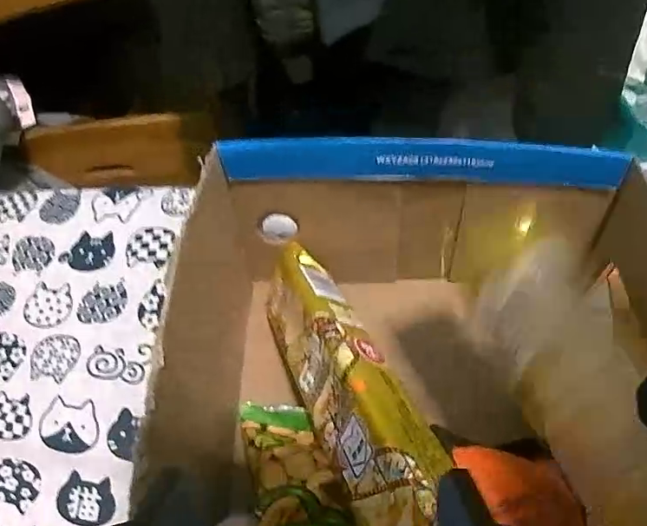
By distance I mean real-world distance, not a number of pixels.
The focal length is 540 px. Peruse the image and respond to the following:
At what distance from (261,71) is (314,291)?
382mm

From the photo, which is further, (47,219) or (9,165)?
(9,165)

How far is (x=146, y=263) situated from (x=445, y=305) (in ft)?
0.669

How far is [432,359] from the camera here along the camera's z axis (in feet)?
0.989

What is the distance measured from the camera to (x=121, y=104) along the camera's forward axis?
779 millimetres

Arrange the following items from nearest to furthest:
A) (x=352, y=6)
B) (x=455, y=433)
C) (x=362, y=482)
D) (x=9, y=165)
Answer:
(x=362, y=482) → (x=455, y=433) → (x=352, y=6) → (x=9, y=165)

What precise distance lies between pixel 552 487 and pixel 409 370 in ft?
0.398

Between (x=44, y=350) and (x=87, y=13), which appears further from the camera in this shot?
(x=87, y=13)

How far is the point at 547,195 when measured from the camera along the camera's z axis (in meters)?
0.271

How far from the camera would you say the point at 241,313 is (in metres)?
0.305

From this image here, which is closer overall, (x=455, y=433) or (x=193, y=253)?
(x=193, y=253)

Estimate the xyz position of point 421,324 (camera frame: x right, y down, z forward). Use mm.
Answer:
(59, 36, 317)

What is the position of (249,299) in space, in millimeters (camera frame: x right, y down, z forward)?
(-45, 22, 323)

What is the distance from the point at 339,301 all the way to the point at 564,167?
138 millimetres

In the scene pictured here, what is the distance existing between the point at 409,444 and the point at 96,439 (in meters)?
0.202

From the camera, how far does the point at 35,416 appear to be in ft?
0.963

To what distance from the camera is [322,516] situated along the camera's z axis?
0.649 feet

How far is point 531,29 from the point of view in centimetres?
44.9

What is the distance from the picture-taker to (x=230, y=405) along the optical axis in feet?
0.883

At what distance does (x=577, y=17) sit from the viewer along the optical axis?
39.3cm

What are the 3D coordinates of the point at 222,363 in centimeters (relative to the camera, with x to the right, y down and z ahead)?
(-5.0, 4.9, 25.8)

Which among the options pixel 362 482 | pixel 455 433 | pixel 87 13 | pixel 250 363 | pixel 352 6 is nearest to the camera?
pixel 362 482

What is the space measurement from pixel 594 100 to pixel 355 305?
309mm
